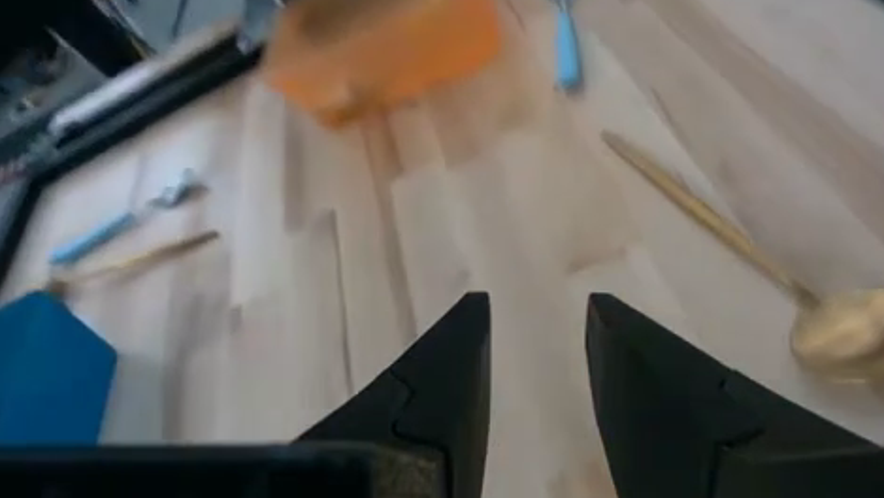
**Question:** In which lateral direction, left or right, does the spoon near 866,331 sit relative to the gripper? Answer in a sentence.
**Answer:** To bring the tool in line with the spoon near 866,331, nudge it right.

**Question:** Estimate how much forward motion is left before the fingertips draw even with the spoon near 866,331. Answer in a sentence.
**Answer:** The forward distance from the fingertips along the gripper's pointing direction to the spoon near 866,331 is 108 mm.

